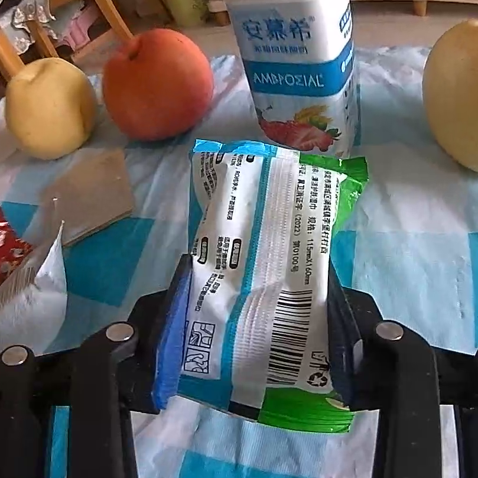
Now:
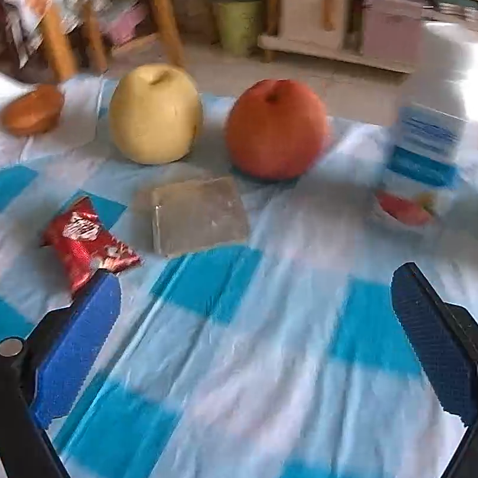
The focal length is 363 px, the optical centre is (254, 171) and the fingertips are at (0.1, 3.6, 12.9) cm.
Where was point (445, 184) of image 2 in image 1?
[330, 90]
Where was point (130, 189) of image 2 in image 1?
[41, 188]
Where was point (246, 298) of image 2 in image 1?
[137, 273]
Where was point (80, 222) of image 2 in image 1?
out of view
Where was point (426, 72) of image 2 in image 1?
out of view
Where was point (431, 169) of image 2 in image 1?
[298, 75]
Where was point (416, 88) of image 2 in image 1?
out of view
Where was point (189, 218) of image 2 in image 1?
[79, 202]
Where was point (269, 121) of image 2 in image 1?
[132, 80]
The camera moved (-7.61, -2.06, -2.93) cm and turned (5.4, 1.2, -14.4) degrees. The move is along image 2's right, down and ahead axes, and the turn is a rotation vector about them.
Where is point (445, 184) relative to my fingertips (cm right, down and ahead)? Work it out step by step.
In image 1: (330, 90)
Lens distortion: too large to triangulate
Estimated depth ≈ 18.9 cm
Right of the camera ≈ 11.0 cm
Down from the camera ≈ 0.8 cm
Offset = (right, down, depth) - fingertips = (11.0, 0.8, 18.9) - (0.1, 3.6, 12.9) = (10.9, -2.8, 6.0) cm
Is that point where the fingertips would close? no
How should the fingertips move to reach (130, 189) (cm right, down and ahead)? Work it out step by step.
In image 1: (41, 188)
Lens distortion: too large to triangulate
Estimated depth ≈ 27.8 cm
Right of the camera ≈ -10.0 cm
Down from the camera ≈ 1.5 cm
Offset = (right, down, depth) - fingertips = (-10.0, 1.5, 27.8) - (0.1, 3.6, 12.9) = (-10.1, -2.1, 14.9) cm
Is that point where the fingertips would close? no
